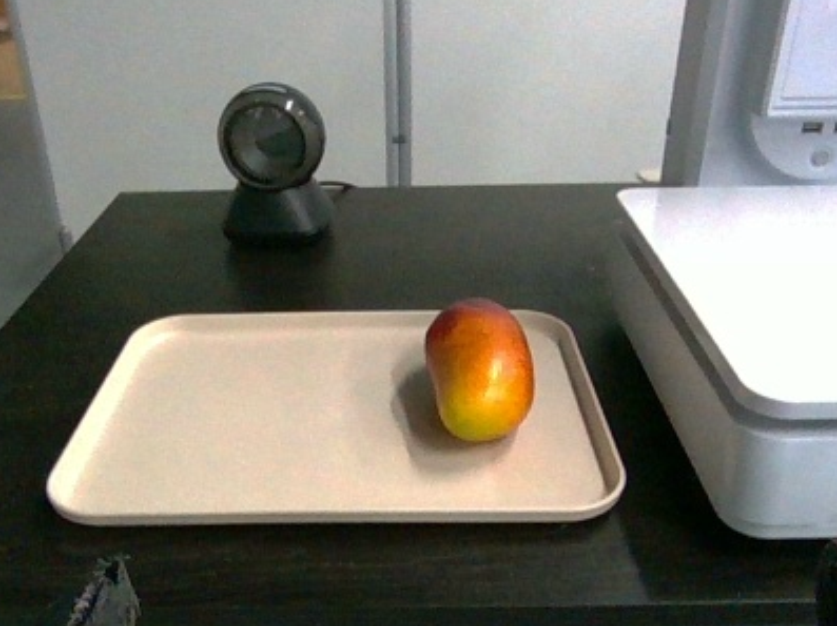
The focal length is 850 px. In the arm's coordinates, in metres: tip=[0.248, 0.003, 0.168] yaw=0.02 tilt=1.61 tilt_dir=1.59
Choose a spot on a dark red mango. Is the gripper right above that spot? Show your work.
Dark red mango: pixel (477, 367)
Going straight down, the gripper lands: below the image
Error right in the image ≈ 0.037 m
Error up in the image ≈ 0.329 m
Image right, in the arm's axes = (cos(yaw), sin(yaw)) = (cos(0.02), sin(0.02)) = (1.000, 0.020)
Image up, in the arm's axes = (-sin(yaw), cos(yaw)) = (-0.020, 1.000)
Move = error right × image right + error up × image up = 0.037 × (1.000, 0.020) + 0.329 × (-0.020, 1.000) = (0.030, 0.330) m
Goal = tip + move = (0.248, 0.003) + (0.030, 0.330) = (0.278, 0.333) m
Distance to move = √(0.030² + 0.330²) = 0.331 m
Lined up (within 0.02 m)? 0.331 ≥ 0.02, so no
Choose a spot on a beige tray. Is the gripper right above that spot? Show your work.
Beige tray: pixel (249, 428)
Going straight down, the gripper lands: below the image
Error right in the image ≈ -0.093 m
Error up in the image ≈ 0.348 m
Image right, in the arm's axes = (cos(yaw), sin(yaw)) = (cos(0.02), sin(0.02)) = (1.000, 0.020)
Image up, in the arm's axes = (-sin(yaw), cos(yaw)) = (-0.020, 1.000)
Move = error right × image right + error up × image up = -0.093 × (1.000, 0.020) + 0.348 × (-0.020, 1.000) = (-0.100, 0.346) m
Goal = tip + move = (0.248, 0.003) + (-0.100, 0.346) = (0.148, 0.349) m
Distance to move = √((-0.100)² + 0.346²) = 0.360 m
Lined up (within 0.02 m)? 0.360 ≥ 0.02, so no
